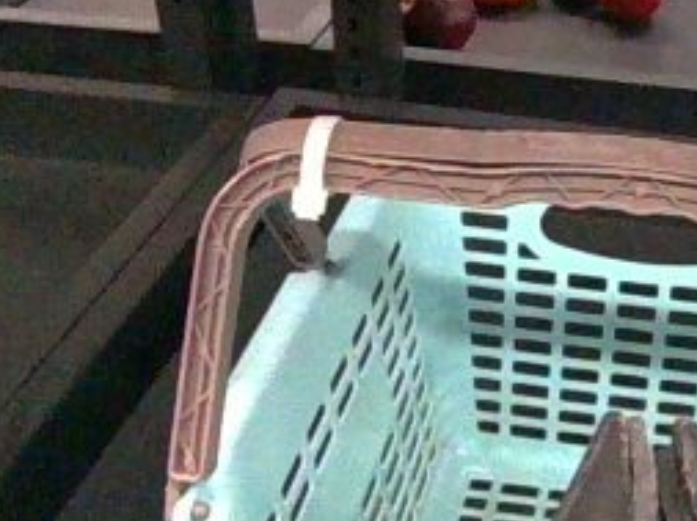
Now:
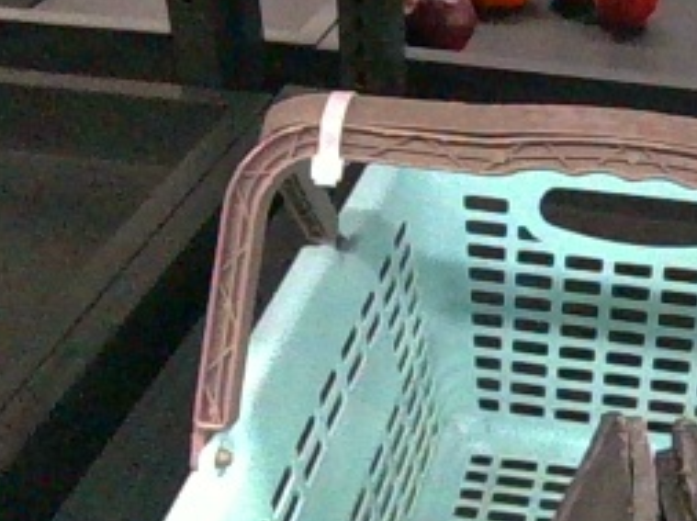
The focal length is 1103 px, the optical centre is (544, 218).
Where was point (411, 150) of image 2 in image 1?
[400, 181]
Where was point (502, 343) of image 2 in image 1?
[502, 364]
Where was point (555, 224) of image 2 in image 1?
[556, 242]
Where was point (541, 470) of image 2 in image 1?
[543, 495]
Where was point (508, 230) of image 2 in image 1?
[507, 247]
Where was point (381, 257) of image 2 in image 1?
[374, 280]
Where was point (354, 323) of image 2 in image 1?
[344, 352]
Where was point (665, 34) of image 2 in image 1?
[670, 31]
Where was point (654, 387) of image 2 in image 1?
[661, 409]
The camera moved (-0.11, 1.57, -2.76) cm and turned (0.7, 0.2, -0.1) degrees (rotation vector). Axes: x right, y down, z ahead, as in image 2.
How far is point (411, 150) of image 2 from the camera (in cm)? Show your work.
In image 1: (400, 181)
Lens distortion: small
With the camera's turn undone = (400, 181) rotated by (-0.7, -0.2, 0.1) degrees = (396, 194)
Disparity in y = 194 - 150 = 44 px
Pixels from centre = 194 - 218 = -24 px
Depth = (focal length * move down - pixels from centre * move ahead) / disparity = (1103 * 1.57 - (-24) * (-2.76)) / 44 = (1731.71 - 66.24) / 44 = 1665.47 / 44 = 37.9 cm
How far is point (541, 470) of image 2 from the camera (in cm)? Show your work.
In image 1: (543, 495)
Lens distortion: small
With the camera's turn undone = (543, 495) rotated by (-0.7, -0.2, 0.1) degrees = (539, 509)
Disparity in y = 509 - 470 = 39 px
Pixels from centre = 509 - 218 = 291 px
Depth = (focal length * move down - pixels from centre * move ahead) / disparity = (1103 * 1.57 - 291 * (-2.76)) / 39 = (1731.71 - (-803.16)) / 39 = 2534.87 / 39 = 65.0 cm
